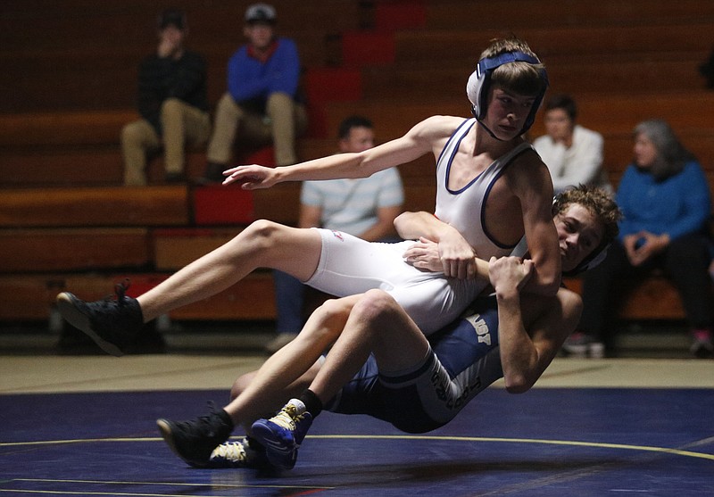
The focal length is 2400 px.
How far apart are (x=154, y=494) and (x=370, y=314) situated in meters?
0.68

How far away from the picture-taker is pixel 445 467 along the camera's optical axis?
5.92m

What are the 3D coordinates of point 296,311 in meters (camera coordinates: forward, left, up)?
(11.69, 0.29, -0.31)

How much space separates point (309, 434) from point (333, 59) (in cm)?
852

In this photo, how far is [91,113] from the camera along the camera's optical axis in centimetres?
1468

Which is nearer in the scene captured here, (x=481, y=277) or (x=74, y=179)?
(x=481, y=277)

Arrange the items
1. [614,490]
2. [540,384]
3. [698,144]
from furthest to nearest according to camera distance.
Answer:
[698,144]
[540,384]
[614,490]

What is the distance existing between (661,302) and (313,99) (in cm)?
382

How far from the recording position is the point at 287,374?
5613mm

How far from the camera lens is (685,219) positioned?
11500 millimetres

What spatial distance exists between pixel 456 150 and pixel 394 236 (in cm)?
557

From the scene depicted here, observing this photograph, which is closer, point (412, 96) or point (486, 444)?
point (486, 444)

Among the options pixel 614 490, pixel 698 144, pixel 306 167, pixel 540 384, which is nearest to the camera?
pixel 614 490

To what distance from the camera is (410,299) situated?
594cm

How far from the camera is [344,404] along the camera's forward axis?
5945mm

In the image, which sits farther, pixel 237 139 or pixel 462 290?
pixel 237 139

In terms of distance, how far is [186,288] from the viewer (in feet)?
19.0

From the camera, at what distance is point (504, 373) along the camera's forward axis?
5762 mm

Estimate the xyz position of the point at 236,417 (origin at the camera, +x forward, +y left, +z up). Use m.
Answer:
(5.49, 0.27, -0.39)

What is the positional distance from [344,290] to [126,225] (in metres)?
6.91

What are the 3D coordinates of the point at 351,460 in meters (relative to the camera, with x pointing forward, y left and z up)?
(6.15, 0.01, -0.54)

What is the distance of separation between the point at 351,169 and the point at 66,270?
22.7 ft

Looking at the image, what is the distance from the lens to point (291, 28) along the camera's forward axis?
15977 mm
